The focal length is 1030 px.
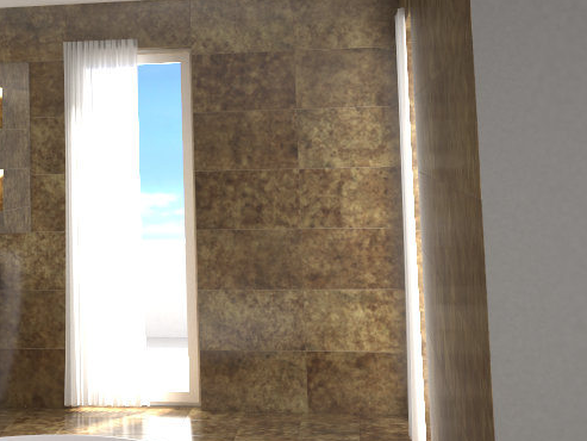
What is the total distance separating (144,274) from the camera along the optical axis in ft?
29.5

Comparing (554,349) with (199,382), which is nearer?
(554,349)

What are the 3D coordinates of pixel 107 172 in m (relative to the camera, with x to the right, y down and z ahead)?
(-1.15, -0.29, 6.35)

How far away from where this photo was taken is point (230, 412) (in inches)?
251

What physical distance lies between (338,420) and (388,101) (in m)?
1.85

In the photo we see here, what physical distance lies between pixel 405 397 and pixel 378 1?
2.32 m

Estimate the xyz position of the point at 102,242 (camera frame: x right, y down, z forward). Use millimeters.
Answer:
(-1176, 138, 6383)

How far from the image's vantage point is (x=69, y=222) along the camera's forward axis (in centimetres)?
636

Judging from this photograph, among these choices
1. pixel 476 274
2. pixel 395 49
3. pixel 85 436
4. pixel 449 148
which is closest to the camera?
pixel 476 274

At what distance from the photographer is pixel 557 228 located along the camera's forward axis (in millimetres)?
2426

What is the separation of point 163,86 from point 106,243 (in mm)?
15858

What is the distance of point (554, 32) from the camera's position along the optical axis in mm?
2395

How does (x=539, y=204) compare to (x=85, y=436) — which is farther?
(x=85, y=436)

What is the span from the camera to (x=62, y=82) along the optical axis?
20.8 feet

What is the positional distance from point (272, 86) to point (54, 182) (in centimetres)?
149

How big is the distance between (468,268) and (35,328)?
4203 millimetres

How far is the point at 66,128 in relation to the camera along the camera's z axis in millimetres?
6311

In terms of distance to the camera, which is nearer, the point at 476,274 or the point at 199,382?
the point at 476,274

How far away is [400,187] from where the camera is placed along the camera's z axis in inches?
246

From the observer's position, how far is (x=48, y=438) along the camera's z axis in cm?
508

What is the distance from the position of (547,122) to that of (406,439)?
12.1ft

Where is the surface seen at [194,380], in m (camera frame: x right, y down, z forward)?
(-0.61, 0.96, 6.51)

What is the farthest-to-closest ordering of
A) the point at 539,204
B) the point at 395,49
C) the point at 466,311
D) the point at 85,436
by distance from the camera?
1. the point at 395,49
2. the point at 85,436
3. the point at 466,311
4. the point at 539,204
